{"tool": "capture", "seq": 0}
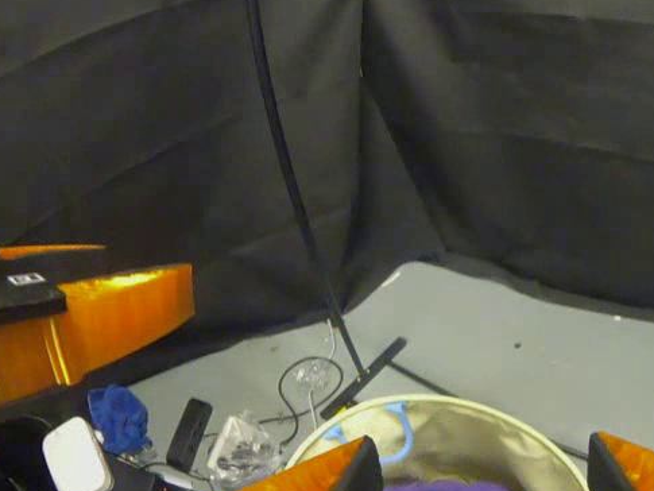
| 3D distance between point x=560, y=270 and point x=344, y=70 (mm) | 798 |
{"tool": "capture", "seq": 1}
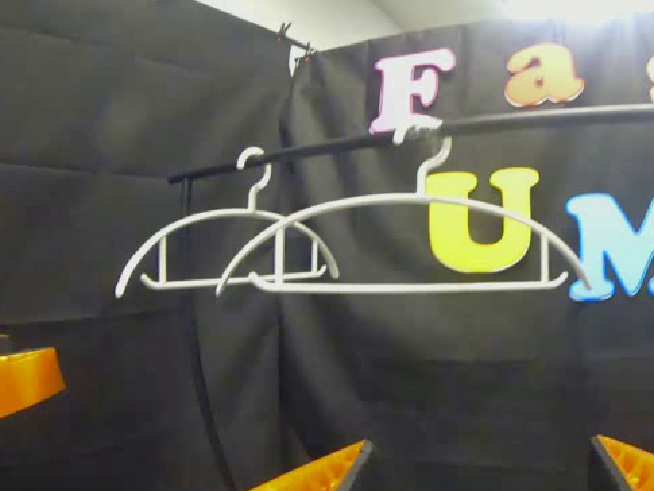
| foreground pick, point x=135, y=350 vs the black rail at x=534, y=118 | black rail at x=534, y=118 |
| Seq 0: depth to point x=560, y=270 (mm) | 1000 |
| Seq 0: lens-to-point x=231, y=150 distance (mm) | 930 |
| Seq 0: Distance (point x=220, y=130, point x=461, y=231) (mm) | 700 |
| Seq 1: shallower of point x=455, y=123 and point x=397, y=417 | point x=455, y=123 |
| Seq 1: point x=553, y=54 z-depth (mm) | 996 |
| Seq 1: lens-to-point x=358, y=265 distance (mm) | 1242 |
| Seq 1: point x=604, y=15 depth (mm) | 922 |
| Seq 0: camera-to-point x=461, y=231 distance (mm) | 1145 |
